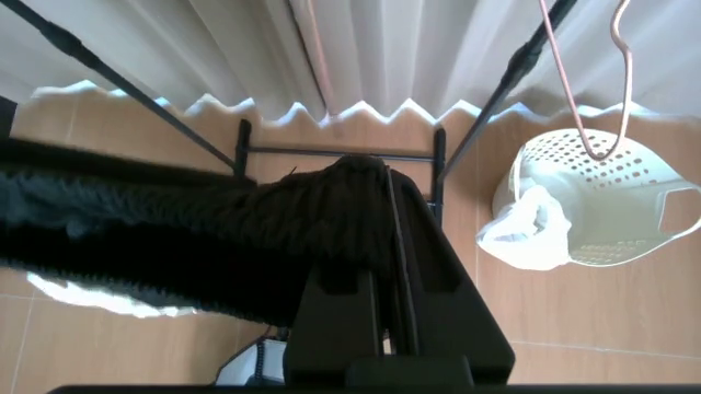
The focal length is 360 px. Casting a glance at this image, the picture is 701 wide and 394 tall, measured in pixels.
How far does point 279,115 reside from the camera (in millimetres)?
1396

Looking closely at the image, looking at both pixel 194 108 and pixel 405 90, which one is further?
pixel 194 108

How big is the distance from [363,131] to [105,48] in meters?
0.867

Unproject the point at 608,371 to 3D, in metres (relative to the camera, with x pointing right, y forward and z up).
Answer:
(0.845, 1.151, -0.574)

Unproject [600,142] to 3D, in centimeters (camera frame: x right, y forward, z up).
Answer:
(72.9, 102.6, 15.2)

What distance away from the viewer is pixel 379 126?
4.580 ft

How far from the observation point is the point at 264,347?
1.013m

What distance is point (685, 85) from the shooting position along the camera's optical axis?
3.517ft

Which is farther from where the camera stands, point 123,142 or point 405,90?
point 123,142

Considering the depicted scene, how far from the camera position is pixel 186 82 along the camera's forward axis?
4.210 feet

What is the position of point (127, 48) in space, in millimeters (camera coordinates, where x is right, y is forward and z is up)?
(-656, 1050, 436)

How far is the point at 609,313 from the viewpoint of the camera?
3.897 ft

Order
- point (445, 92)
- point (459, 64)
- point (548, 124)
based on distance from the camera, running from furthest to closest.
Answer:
point (548, 124) → point (445, 92) → point (459, 64)

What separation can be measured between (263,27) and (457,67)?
1.783 ft

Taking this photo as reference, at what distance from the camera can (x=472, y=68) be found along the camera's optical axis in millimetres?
1107

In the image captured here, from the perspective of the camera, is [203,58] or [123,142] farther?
[123,142]

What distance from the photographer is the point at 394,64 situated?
40.54 inches

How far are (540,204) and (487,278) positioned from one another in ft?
1.370

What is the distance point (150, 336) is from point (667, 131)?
6.710 ft

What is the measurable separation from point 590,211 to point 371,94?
2.737 feet

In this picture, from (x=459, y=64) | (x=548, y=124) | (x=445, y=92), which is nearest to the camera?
(x=459, y=64)

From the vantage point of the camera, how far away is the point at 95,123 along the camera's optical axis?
1.512 m

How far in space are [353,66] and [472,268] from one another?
0.794m
